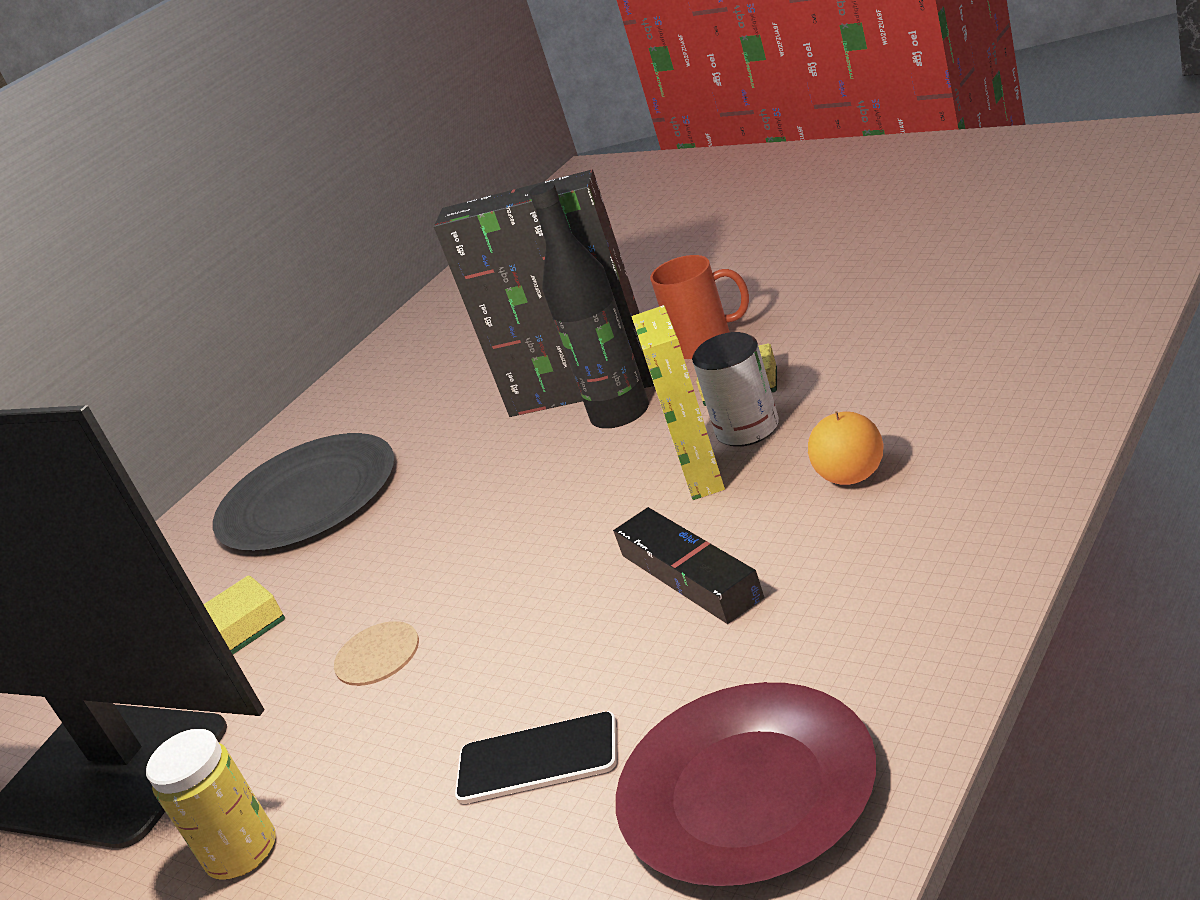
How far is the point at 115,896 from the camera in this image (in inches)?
49.68

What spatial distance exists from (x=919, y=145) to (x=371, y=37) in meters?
0.840

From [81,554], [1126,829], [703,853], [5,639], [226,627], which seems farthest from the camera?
[1126,829]

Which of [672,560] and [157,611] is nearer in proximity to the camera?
[157,611]

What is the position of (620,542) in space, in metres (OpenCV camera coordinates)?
(0.021, 0.095, 1.443)

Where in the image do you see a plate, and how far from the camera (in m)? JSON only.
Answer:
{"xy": [303, 491], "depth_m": 1.778}

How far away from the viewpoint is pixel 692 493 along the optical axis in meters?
1.501

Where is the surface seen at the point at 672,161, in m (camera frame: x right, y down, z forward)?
(0.122, -0.487, 2.358)

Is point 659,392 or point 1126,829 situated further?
point 1126,829

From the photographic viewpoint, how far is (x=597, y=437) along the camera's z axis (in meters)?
1.677

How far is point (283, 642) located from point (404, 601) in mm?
140

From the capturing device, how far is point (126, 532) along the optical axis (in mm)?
1140

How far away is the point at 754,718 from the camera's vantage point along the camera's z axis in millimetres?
1193

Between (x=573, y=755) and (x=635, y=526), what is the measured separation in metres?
0.290

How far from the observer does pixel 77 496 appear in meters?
1.136

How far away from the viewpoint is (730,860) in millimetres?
1071

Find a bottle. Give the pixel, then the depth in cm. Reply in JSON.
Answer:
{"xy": [587, 320], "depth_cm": 160.7}

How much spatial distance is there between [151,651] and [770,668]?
549mm

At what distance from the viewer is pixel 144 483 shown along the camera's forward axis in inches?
71.79
